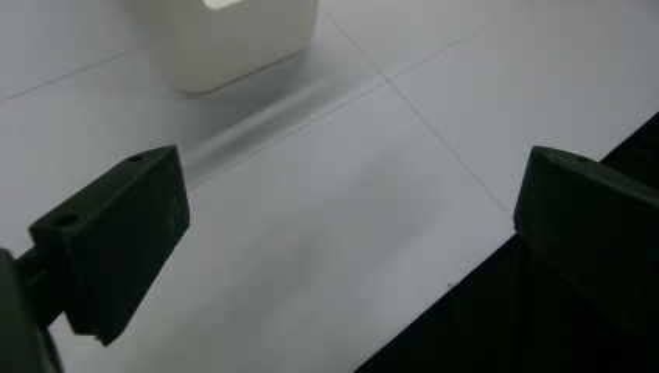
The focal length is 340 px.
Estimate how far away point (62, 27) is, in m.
0.190
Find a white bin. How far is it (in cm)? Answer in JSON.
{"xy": [212, 39], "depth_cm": 14.9}
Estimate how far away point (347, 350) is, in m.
0.140
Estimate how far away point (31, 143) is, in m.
0.161
